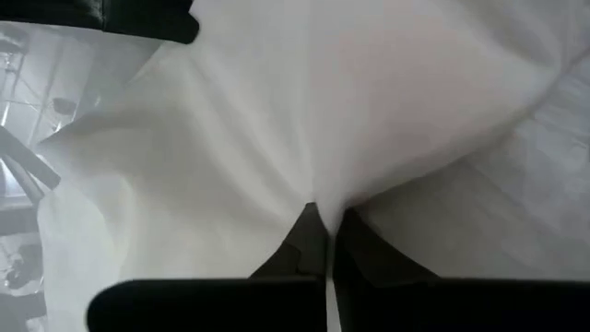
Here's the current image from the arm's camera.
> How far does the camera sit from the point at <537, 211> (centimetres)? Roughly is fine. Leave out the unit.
9
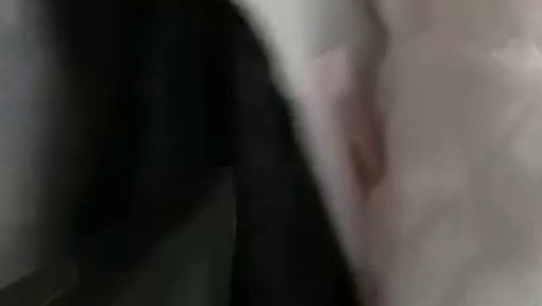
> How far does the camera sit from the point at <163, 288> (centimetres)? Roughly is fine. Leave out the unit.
8
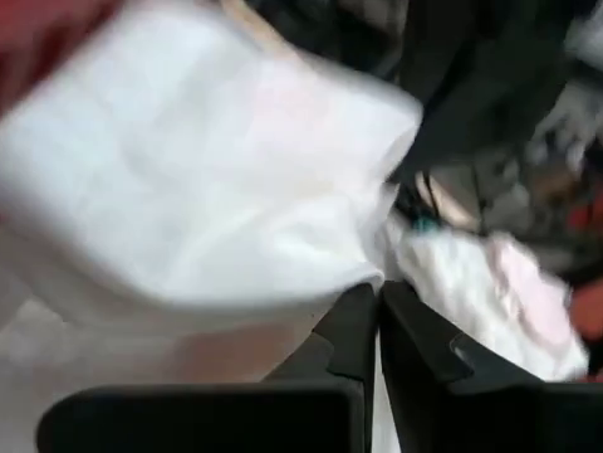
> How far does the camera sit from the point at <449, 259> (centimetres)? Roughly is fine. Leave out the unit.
46
